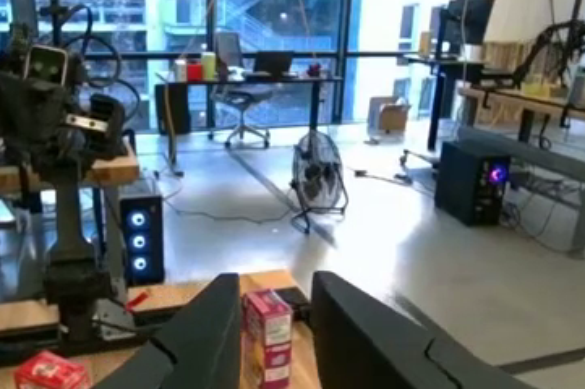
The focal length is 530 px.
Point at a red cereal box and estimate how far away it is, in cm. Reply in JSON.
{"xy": [51, 378], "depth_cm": 56.0}
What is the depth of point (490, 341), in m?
2.23
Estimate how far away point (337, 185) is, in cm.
382.3
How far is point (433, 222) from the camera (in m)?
3.50
